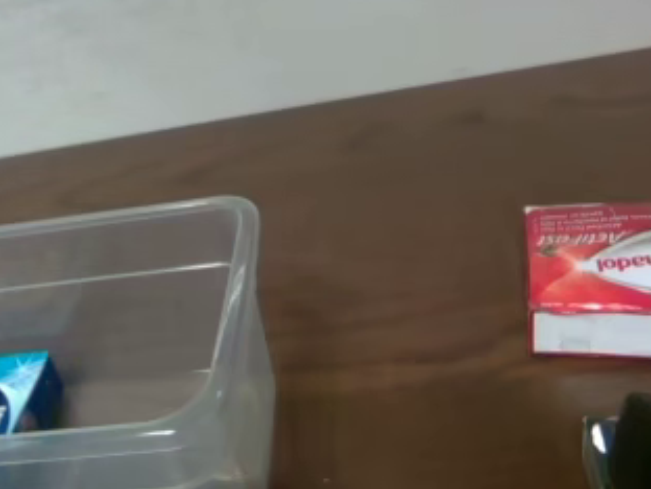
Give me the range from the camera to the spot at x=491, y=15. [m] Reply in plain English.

The estimated depth of the spot at x=491, y=15 from the camera is 0.58 meters.

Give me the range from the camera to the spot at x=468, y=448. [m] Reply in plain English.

The estimated depth of the spot at x=468, y=448 from the camera is 0.30 meters.

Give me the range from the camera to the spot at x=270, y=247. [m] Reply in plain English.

The estimated depth of the spot at x=270, y=247 from the camera is 0.44 meters.

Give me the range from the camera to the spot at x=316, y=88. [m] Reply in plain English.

The estimated depth of the spot at x=316, y=88 from the camera is 0.61 meters.

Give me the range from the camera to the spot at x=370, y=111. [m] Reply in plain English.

The estimated depth of the spot at x=370, y=111 from the camera is 0.58 meters.

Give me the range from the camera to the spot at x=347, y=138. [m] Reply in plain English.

The estimated depth of the spot at x=347, y=138 from the camera is 0.55 meters.

